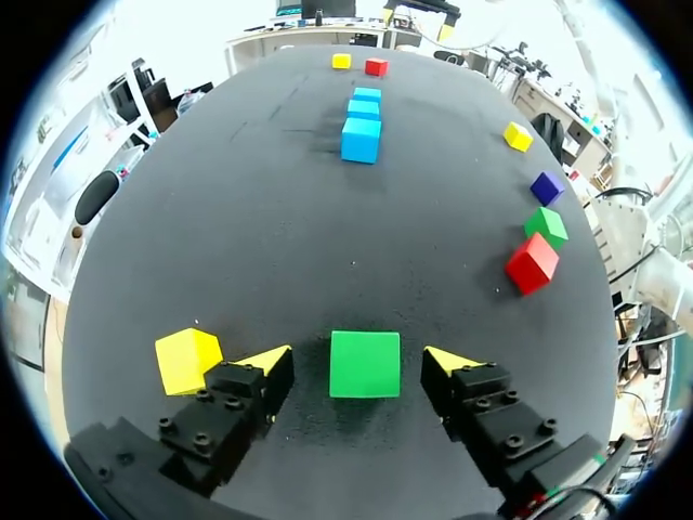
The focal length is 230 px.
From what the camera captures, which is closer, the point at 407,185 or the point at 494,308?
the point at 494,308

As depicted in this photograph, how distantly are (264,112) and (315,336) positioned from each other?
0.279 meters

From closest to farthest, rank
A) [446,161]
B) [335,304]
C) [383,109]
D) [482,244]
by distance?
[335,304]
[482,244]
[446,161]
[383,109]

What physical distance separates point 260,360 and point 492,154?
306mm

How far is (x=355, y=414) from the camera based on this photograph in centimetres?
10.5

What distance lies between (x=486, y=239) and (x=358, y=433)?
164 millimetres

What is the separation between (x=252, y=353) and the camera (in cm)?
11.4

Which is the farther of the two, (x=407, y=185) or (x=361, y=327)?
(x=407, y=185)

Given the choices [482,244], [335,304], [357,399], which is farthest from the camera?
[482,244]

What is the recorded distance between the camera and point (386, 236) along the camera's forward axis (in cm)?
15.4

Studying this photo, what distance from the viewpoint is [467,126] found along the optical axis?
0.812ft

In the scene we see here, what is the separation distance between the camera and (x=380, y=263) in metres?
0.145

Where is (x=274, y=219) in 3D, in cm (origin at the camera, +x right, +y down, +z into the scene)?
(-5.9, -3.3, 15.5)

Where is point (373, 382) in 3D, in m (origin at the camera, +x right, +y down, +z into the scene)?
(0.007, 0.050, 0.088)

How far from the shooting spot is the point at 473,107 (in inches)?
11.45

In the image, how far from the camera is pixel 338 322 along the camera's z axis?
127 mm

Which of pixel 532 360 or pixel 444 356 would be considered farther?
pixel 532 360

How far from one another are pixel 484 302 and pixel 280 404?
5.42 inches

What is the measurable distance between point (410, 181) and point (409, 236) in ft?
0.191

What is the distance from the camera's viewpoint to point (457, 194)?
18.0cm

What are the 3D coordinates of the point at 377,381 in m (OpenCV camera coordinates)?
(0.009, 0.050, 0.088)

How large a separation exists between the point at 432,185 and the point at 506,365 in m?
0.154

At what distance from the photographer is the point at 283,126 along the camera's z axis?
0.696 ft
